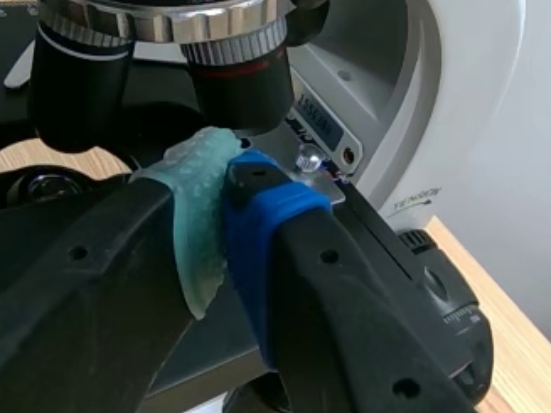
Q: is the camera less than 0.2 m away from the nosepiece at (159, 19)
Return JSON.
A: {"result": true}
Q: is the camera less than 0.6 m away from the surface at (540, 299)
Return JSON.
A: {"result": false}
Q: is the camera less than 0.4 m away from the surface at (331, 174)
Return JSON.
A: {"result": true}
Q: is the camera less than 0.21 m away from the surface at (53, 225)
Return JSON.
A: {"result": true}
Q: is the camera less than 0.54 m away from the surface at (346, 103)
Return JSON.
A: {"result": true}
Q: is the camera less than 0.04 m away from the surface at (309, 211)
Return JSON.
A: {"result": false}
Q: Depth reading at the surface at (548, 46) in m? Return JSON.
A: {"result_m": 0.998}
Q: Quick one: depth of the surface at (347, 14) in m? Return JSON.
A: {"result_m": 0.223}
